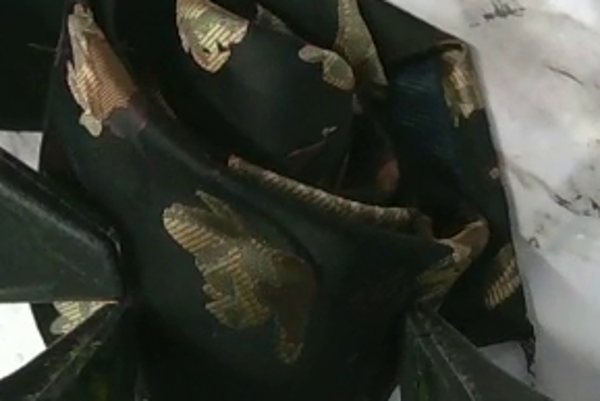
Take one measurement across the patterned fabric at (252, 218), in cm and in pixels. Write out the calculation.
Physical size ≈ 7.2 cm
Endpoints: (123, 259), (491, 144)
Apparent size = √((491 − 123)² + (259 − 144)²) = 386 px
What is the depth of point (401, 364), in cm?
14.9
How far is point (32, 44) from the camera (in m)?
0.196
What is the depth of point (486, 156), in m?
0.155
